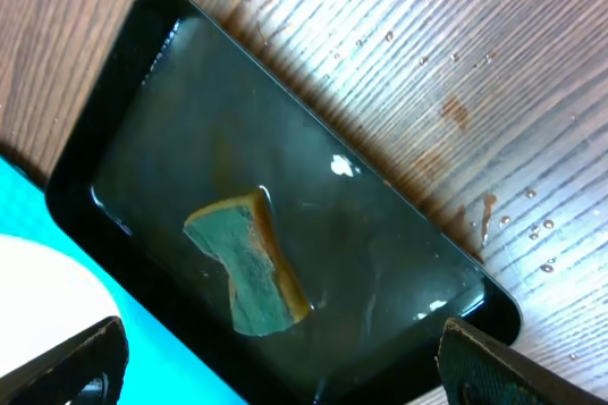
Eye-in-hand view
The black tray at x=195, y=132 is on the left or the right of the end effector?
left

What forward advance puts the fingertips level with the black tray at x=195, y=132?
17.4 centimeters

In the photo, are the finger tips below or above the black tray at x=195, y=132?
below

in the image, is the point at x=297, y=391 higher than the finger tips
no

